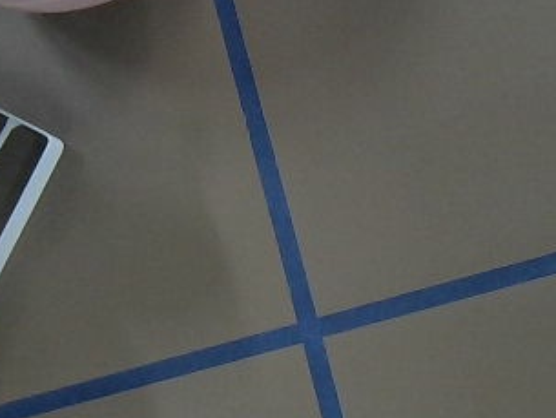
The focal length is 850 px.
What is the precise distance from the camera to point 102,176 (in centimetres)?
43.0

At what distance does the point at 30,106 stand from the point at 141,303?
11.6 centimetres

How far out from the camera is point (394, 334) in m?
0.390

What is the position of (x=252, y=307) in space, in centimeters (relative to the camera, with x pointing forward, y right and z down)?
(40.5, -1.2, 4.7)

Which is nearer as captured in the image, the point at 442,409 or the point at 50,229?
the point at 442,409

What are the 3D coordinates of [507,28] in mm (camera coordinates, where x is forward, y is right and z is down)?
(402, 110, -86)

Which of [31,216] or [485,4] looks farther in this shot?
[31,216]

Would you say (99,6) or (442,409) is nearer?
(442,409)

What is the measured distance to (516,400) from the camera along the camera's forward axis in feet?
1.230

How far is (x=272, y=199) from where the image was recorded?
41.1 cm

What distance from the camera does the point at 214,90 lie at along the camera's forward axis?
1.396 feet

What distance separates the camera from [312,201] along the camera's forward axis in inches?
16.04

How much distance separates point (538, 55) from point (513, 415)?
16.9 cm

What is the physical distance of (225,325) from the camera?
16.00 inches

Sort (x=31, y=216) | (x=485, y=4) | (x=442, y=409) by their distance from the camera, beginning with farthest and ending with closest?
1. (x=31, y=216)
2. (x=485, y=4)
3. (x=442, y=409)

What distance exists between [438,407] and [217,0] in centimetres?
22.5

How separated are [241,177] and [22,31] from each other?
0.138 metres

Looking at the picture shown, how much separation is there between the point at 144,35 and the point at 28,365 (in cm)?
17.3

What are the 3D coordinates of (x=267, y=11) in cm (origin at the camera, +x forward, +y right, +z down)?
(42.6, -0.5, -9.7)

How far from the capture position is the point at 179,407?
40.5 cm

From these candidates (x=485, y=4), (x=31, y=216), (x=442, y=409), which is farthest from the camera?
(x=31, y=216)

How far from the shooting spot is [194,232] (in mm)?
416

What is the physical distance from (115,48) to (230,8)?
6.1cm
